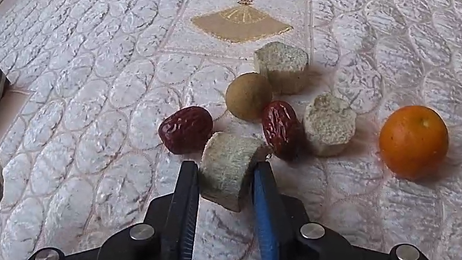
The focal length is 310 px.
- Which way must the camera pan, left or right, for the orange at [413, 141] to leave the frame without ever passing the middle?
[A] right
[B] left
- [B]
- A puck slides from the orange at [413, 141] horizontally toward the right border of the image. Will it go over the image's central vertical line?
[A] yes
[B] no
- [B]
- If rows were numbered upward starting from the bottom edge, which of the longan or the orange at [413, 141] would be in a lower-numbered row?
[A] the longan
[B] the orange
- [B]
